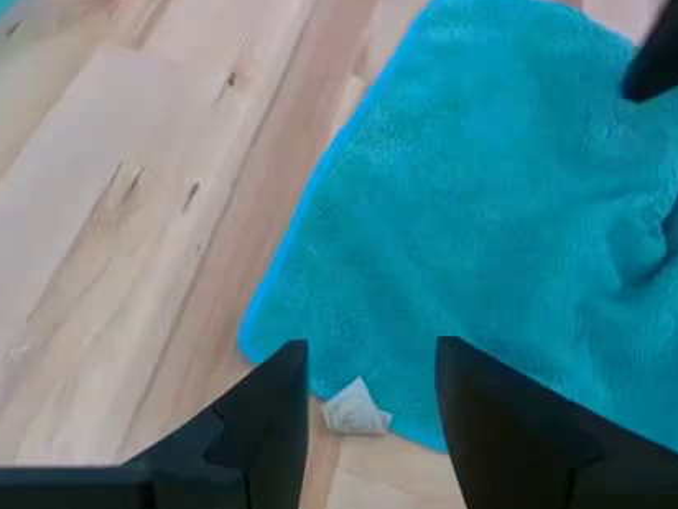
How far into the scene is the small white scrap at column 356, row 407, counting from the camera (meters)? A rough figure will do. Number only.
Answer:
0.21
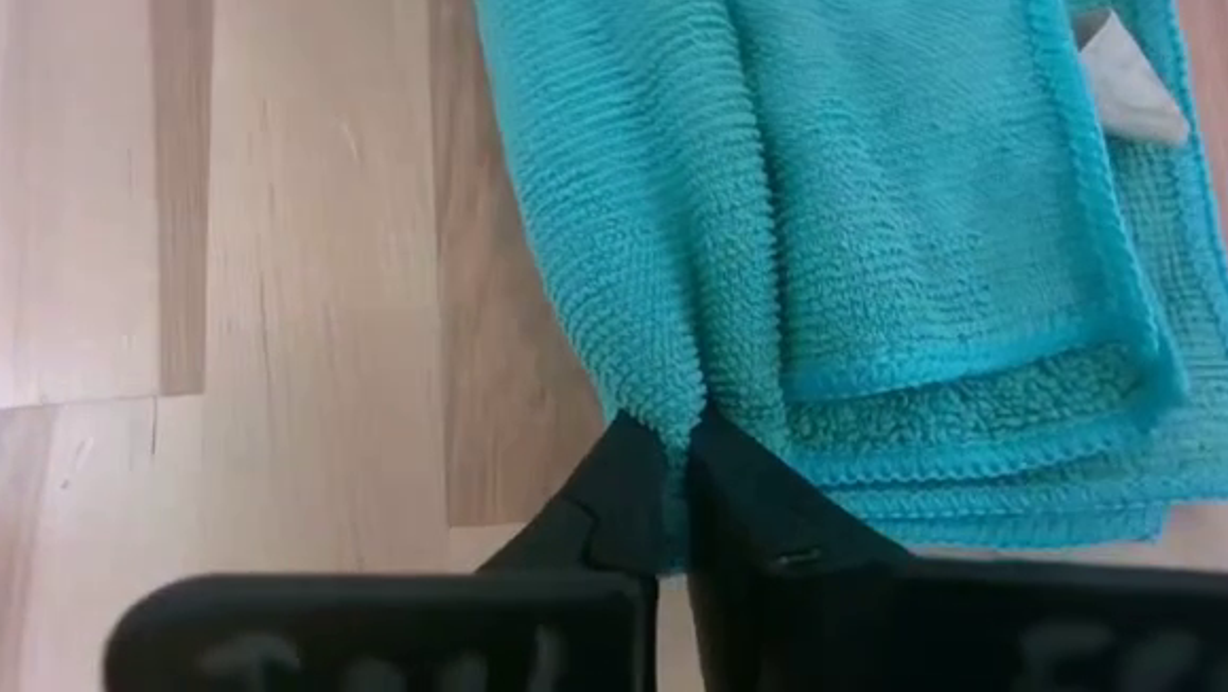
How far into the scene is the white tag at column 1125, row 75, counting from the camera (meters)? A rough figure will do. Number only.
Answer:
0.11
